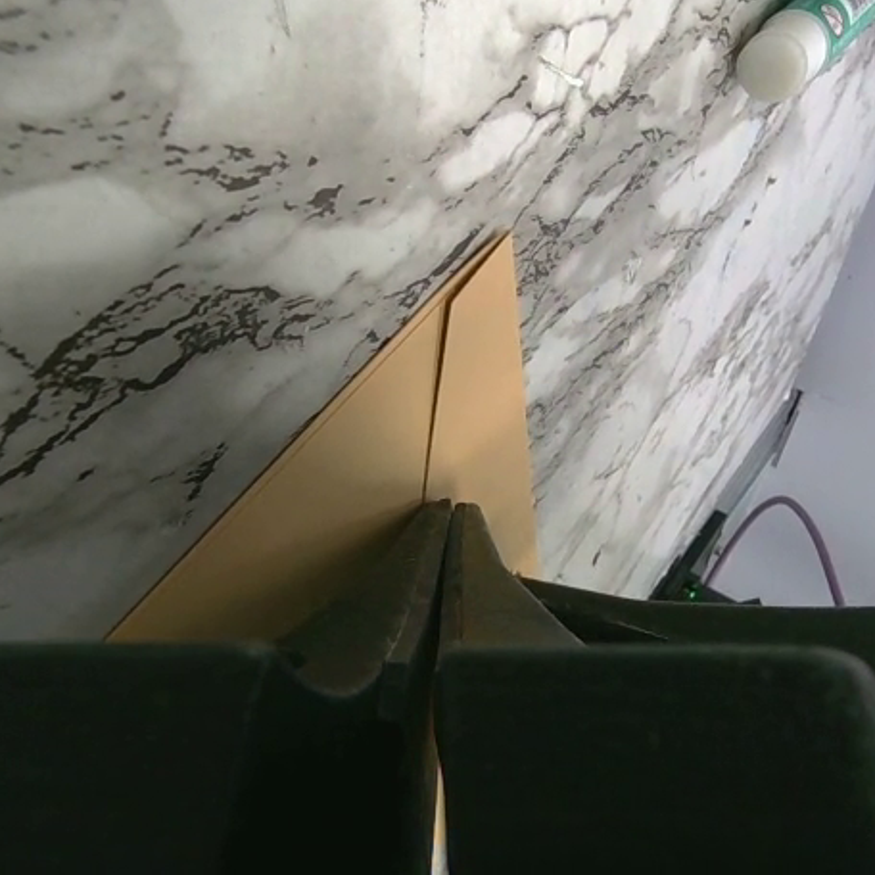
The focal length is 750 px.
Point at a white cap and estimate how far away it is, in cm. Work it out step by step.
Pixel: (780, 60)
Edge pixels: (759, 33), (808, 82)
Apparent size = √((808 - 759)² + (82 - 33)²) = 69 px
Physical size ≈ 1.7 cm
Distance from the camera = focal length · physical size / apparent size = 750 · 1.7 / 69 = 18.5 cm
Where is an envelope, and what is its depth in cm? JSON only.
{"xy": [426, 425], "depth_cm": 13.4}
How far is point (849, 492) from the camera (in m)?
0.757
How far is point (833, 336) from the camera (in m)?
0.687
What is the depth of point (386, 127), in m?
0.094
